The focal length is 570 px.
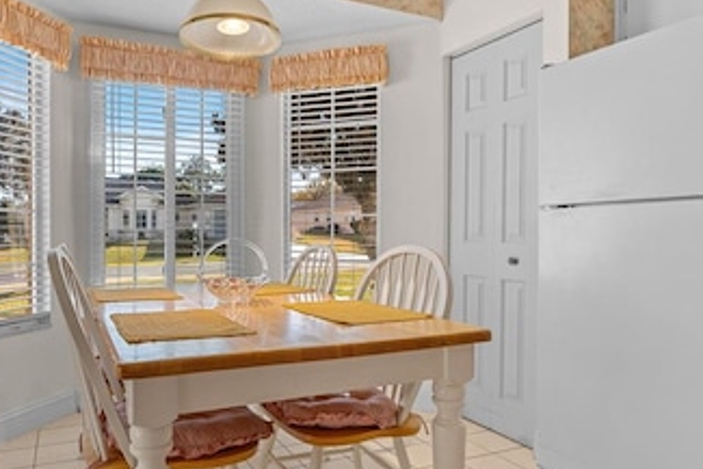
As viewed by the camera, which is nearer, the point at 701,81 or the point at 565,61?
the point at 701,81

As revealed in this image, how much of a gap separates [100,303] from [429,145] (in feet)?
7.10

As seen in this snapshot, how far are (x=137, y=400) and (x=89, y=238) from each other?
2.46 metres

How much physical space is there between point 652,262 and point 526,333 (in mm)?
1047

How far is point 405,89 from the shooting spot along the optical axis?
3609 mm

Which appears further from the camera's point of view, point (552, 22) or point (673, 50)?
point (552, 22)

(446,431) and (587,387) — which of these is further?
(587,387)

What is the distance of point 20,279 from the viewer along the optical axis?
289cm

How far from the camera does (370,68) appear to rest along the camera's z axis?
3611 mm

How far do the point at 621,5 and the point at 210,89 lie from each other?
2335 millimetres

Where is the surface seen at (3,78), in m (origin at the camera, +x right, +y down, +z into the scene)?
(-1.82, -0.81, 2.78)

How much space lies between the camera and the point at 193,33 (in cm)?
203

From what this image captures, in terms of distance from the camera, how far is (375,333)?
154 centimetres

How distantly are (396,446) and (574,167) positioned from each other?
125 centimetres

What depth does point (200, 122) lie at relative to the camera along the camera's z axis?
3741mm

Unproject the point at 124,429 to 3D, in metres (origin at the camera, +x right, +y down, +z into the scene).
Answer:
(-0.57, 0.49, 1.35)

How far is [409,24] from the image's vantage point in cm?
361

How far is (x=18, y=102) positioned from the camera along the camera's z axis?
2.89m

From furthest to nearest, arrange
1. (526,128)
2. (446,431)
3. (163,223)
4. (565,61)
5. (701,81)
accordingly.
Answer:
(163,223), (526,128), (565,61), (701,81), (446,431)

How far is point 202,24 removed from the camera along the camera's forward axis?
2004 mm

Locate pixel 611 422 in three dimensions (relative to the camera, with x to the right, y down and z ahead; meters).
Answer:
(0.90, 0.67, 2.15)

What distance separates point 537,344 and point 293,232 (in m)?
1.78

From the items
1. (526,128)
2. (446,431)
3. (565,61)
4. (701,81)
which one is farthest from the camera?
(526,128)
